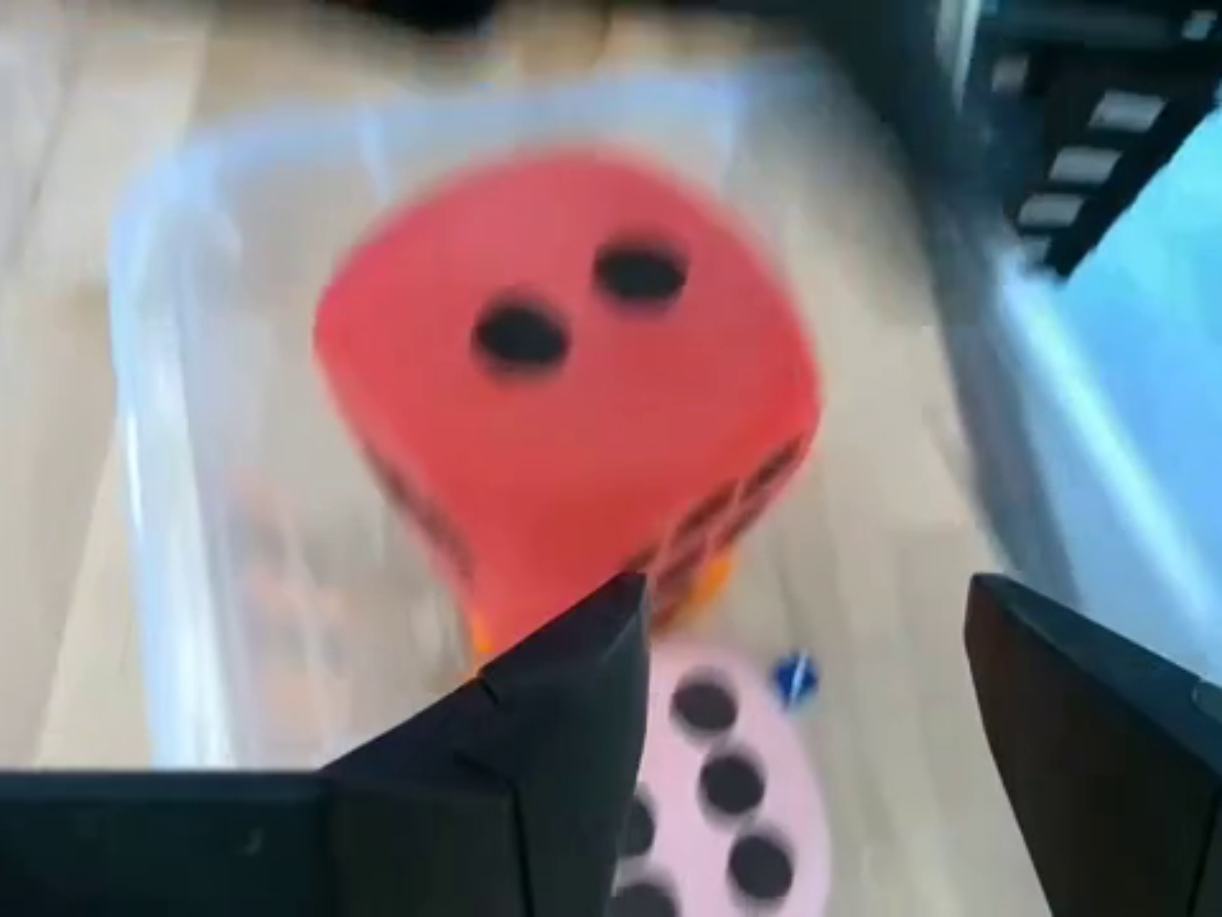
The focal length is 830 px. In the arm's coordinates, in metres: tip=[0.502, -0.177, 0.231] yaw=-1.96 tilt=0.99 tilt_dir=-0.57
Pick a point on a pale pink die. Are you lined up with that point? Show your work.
Pale pink die: at (726, 844)
Where the gripper would land if lowered vertically: (660, 797)
Gap right in the picture ≈ 0.016 m
Gap up in the picture ≈ -0.008 m
Picture right, in the arm's axes = (cos(yaw), sin(yaw)) = (cos(-1.96), sin(-1.96)) = (-0.379, -0.925)
Picture up, in the arm's axes = (-sin(yaw), cos(yaw)) = (0.925, -0.379)
Move = gap right × picture right + gap up × picture up = 0.016 × (-0.379, -0.925) + (-0.008) × (0.925, -0.379) = (-0.013, -0.012) m
Goal = tip + move = (0.502, -0.177) + (-0.013, -0.012) = (0.489, -0.189) m
Distance to move = √((-0.013)² + (-0.012)²) = 0.018 m
Lined up (within 0.02 m)? 0.018 < 0.02, so yes
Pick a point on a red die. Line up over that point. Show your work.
Red die: at (561, 347)
Where the gripper would land if lowered vertically: (660, 797)
Gap right in the picture ≈ -0.036 m
Gap up in the picture ≈ 0.056 m
Picture right, in the arm's axes = (cos(yaw), sin(yaw)) = (cos(-1.96), sin(-1.96)) = (-0.379, -0.925)
Picture up, in the arm's axes = (-sin(yaw), cos(yaw)) = (0.925, -0.379)
Move = gap right × picture right + gap up × picture up = -0.036 × (-0.379, -0.925) + 0.056 × (0.925, -0.379) = (0.065, 0.012) m
Goal = tip + move = (0.502, -0.177) + (0.065, 0.012) = (0.567, -0.165) m
Distance to move = √(0.065² + 0.012²) = 0.066 m
Lined up already (within 0.02 m)? 0.066 ≥ 0.02, so no
